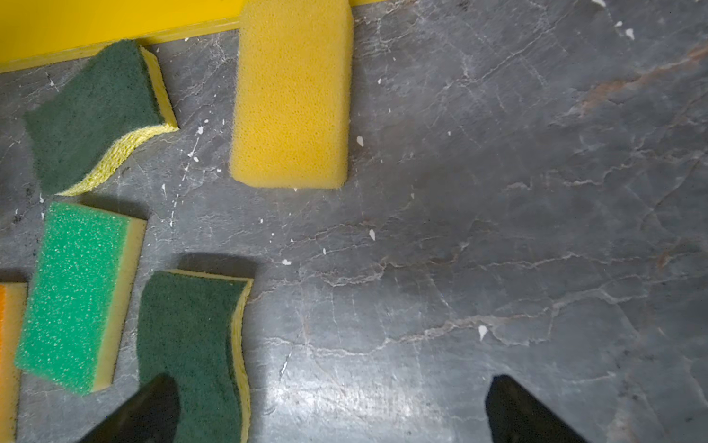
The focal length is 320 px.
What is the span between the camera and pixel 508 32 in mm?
193

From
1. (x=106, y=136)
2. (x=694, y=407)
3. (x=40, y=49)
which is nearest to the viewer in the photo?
(x=694, y=407)

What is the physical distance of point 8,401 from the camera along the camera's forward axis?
0.23 metres

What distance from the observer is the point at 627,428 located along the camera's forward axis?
17.4 centimetres

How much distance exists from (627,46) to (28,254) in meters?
0.44

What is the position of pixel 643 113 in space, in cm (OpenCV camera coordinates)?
(15.5, -5.5, 17.9)

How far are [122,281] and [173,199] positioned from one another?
64 millimetres

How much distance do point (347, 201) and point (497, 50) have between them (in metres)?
0.12

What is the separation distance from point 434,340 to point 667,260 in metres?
0.12

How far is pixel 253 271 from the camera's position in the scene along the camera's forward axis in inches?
8.35

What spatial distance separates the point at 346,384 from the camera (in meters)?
0.20

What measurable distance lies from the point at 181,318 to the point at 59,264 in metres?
0.11

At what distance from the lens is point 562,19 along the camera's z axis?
0.19 metres

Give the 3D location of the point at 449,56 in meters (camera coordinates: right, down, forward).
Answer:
(0.059, -0.096, 0.198)

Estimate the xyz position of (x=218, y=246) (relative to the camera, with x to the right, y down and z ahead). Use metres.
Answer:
(-0.095, 0.016, 0.218)

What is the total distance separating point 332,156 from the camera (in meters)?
0.18

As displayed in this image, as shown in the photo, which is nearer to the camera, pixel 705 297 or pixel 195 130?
pixel 705 297

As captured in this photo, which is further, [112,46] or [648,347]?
[112,46]

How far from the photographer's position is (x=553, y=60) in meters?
0.19

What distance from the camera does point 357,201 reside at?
20.3cm

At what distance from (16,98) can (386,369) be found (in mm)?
374

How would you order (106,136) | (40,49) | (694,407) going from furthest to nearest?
(40,49) → (106,136) → (694,407)

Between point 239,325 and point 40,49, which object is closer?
point 239,325
